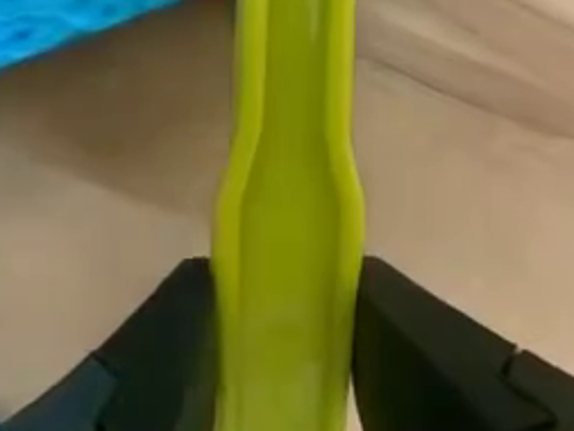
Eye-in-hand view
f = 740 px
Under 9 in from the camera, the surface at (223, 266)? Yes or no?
Yes.
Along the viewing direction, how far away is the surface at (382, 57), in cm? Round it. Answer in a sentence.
The surface at (382, 57) lies at roughly 12 cm from the camera.
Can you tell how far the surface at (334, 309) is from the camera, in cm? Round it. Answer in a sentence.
In this image, the depth of the surface at (334, 309) is roughly 10 cm.
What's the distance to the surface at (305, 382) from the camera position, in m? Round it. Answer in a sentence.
From the lens, the surface at (305, 382) is about 0.10 m away.
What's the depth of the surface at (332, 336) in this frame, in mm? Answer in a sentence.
Along the camera's viewing axis, the surface at (332, 336) is 101 mm out.
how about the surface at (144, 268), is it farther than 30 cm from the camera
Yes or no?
No.
